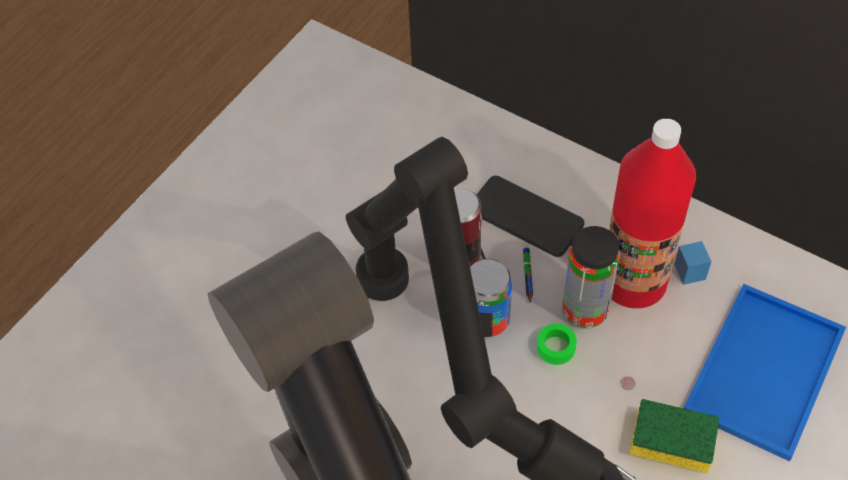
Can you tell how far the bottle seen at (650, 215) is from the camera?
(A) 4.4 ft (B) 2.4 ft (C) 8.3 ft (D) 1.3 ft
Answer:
A
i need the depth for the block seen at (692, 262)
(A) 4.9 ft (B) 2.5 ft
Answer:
A
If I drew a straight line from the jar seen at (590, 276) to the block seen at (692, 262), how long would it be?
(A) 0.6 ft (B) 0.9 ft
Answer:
A
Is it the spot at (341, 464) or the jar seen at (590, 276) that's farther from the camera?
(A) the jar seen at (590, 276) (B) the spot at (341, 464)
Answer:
A
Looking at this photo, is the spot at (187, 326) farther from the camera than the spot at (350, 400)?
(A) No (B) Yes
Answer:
B
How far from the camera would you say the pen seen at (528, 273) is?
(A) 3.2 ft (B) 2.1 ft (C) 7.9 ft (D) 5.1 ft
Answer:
D
